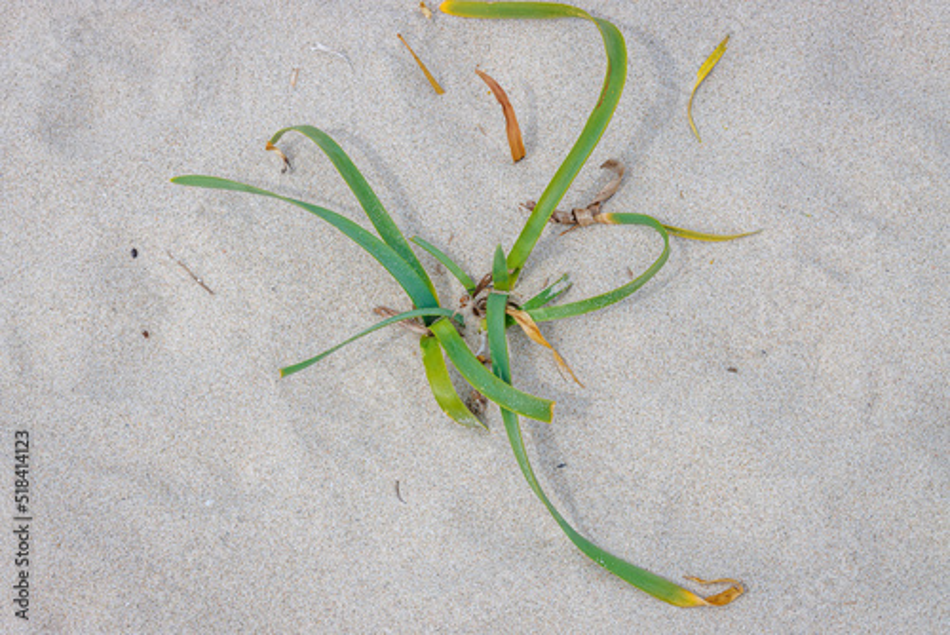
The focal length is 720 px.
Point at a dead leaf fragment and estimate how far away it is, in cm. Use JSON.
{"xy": [700, 80], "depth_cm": 58.3}
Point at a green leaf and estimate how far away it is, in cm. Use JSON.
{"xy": [527, 468], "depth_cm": 49.3}
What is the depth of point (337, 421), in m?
0.547
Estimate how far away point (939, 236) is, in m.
0.568
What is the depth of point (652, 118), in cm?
58.9
